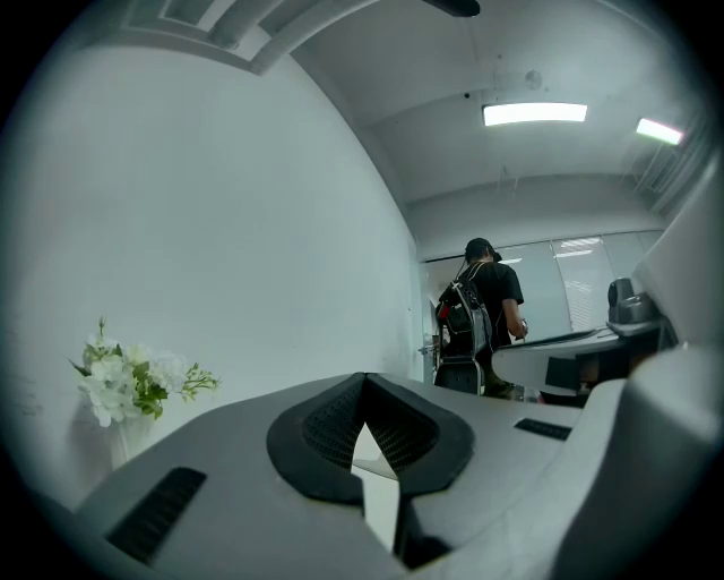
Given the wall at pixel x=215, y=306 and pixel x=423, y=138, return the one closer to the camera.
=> wall at pixel x=215, y=306
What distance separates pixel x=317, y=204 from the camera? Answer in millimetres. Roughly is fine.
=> 633
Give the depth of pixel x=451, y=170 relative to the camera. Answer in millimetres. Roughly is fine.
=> 2041
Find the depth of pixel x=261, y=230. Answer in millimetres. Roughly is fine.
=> 414
